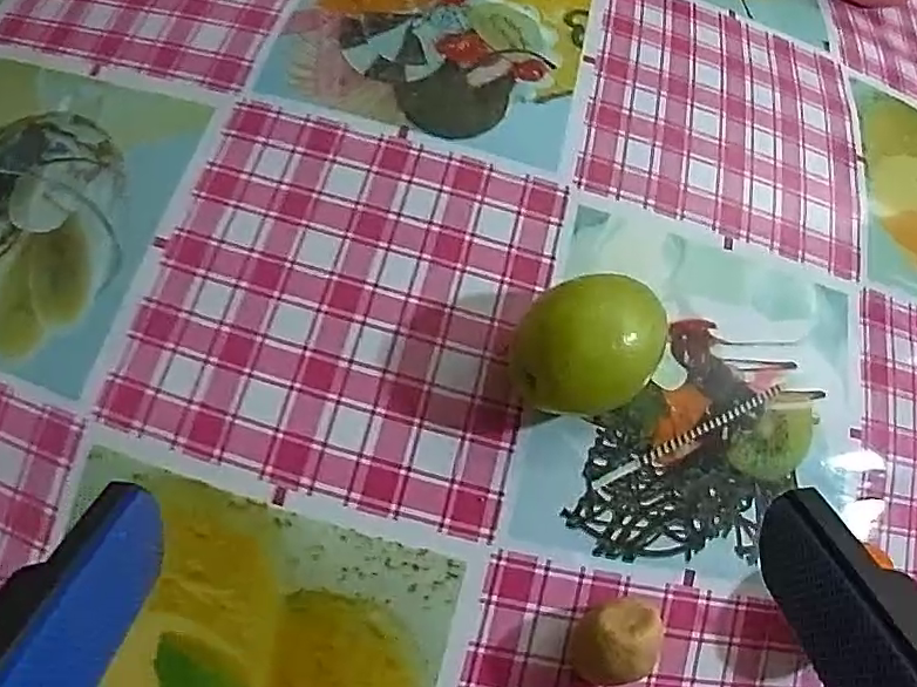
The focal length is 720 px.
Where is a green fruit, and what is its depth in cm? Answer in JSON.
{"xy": [590, 342], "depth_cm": 18.9}
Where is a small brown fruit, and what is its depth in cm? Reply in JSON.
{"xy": [616, 644], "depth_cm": 16.6}
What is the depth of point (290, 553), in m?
0.186
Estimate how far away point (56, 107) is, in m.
0.236
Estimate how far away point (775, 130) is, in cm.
27.7
